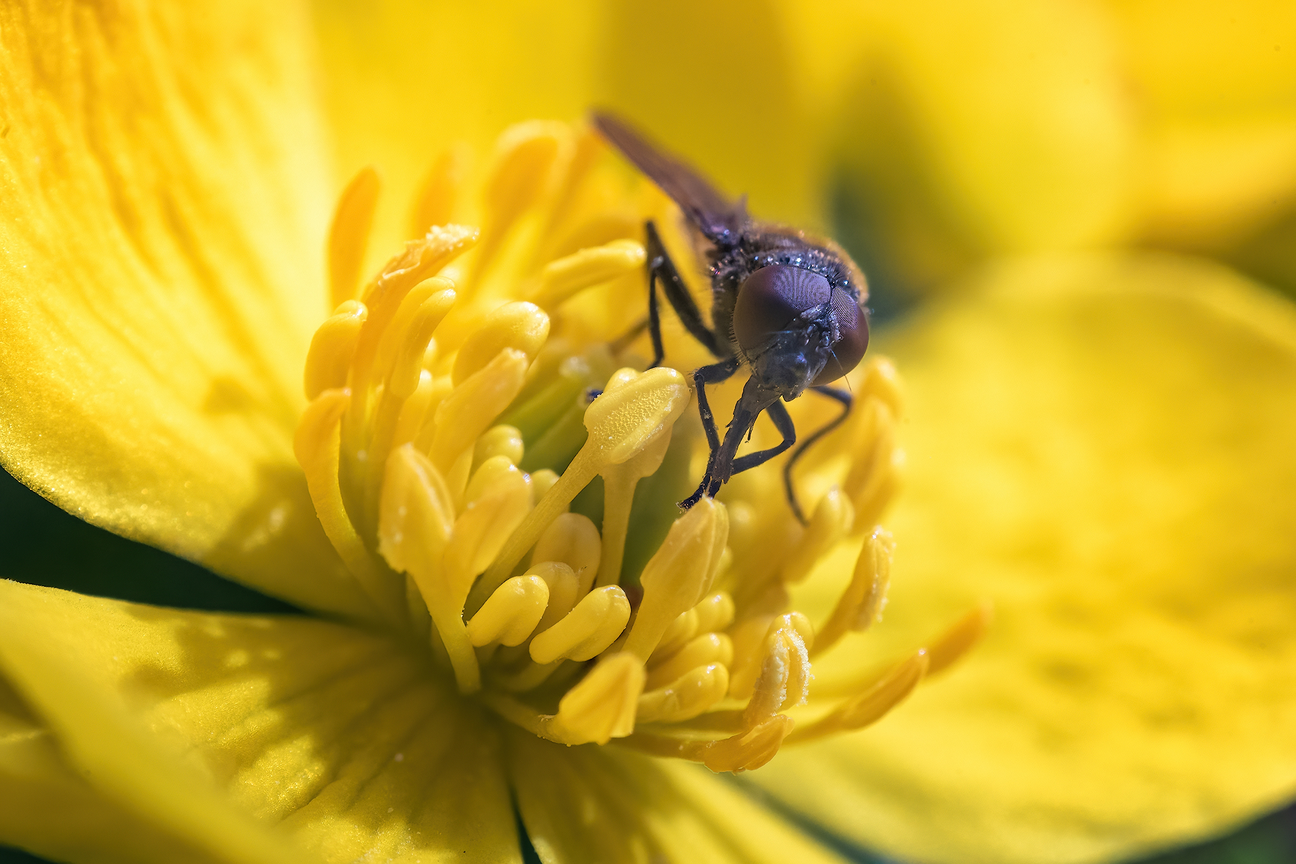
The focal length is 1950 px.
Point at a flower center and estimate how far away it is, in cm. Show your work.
Position in the image: (581, 481)
Endpoints: (337, 211), (814, 735)
Apparent size = √((814 − 337)² + (735 − 211)²) = 709 px
True size ≈ 1.0 cm
Distance from the camera = focal length × true size ÷ apparent size = 1950 × 1.0 ÷ 709 = 2.8 cm
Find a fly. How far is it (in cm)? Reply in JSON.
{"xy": [752, 310], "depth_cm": 2.7}
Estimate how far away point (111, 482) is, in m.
0.027
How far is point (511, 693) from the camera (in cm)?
2.8
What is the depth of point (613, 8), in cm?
3.9
